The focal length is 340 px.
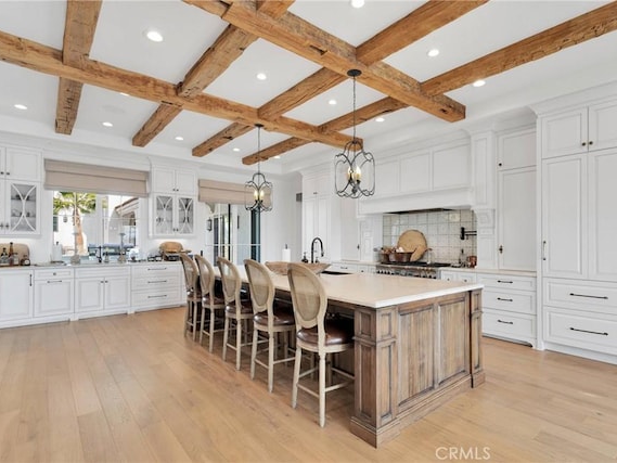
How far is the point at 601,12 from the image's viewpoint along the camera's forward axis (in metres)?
2.37

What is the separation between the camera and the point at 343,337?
230 centimetres

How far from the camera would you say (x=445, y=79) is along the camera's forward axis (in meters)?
3.30

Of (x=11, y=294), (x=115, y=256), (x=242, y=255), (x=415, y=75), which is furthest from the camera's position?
(x=242, y=255)

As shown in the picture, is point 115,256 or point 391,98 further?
point 115,256

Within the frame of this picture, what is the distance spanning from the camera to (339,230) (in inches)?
246

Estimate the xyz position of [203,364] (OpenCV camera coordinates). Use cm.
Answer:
(-100, 127, 333)

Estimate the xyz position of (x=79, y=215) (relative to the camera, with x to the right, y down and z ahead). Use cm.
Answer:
(-378, -27, 586)

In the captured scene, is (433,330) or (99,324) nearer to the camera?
(433,330)

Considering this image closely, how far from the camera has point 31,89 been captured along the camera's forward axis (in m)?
3.82

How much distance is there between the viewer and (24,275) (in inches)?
193

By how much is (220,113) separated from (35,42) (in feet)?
5.45

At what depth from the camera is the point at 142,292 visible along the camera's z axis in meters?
5.81

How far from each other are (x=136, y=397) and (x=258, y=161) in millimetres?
4364

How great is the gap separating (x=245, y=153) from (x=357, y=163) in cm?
211

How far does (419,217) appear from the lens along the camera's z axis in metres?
5.34

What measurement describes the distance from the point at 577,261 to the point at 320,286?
2839 millimetres

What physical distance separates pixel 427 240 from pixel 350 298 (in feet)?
11.3

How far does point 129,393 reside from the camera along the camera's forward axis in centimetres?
273

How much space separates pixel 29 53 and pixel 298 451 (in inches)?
141

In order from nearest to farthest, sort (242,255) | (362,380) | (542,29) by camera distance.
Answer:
(362,380) → (542,29) → (242,255)

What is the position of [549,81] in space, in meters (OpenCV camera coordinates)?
(2.46, -1.53, 3.40)

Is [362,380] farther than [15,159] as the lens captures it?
No
